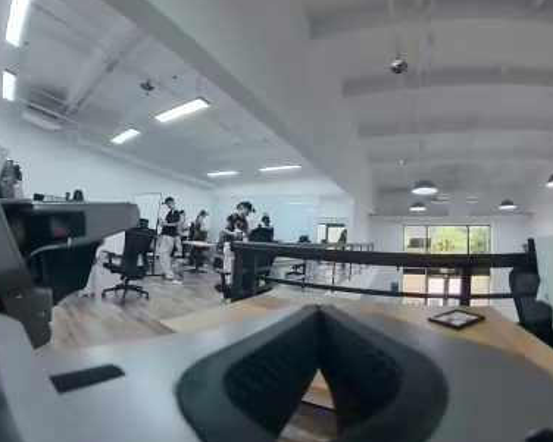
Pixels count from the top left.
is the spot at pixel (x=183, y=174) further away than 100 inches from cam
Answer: yes
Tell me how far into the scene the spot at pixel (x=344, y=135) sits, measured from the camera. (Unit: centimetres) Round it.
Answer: 360 centimetres
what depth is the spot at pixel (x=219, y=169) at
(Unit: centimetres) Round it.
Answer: 606 centimetres
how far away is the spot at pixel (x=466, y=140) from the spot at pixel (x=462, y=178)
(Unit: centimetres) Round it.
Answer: 143 centimetres
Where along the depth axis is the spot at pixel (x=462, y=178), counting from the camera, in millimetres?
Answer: 4382 millimetres
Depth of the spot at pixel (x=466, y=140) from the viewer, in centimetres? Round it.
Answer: 338 centimetres
